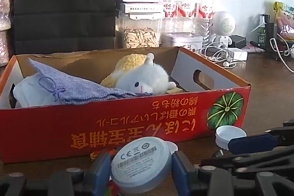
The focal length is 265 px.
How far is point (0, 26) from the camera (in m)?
0.56
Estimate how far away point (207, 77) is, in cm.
45.0
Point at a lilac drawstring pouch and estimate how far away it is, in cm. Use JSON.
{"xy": [69, 87], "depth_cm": 27.8}
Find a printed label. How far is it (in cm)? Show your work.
Location: (140, 163)
Edge pixels: (119, 169), (155, 152)
Span in pixels = sqrt((155 - 119)^2 + (169 - 152)^2) = 40 px
True span: about 2.0 cm
Depth = focal length * true span / span in pixels = 265 * 2.0 / 40 = 13.2 cm
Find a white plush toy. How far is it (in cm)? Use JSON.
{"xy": [143, 77], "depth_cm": 33.3}
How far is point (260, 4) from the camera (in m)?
0.87
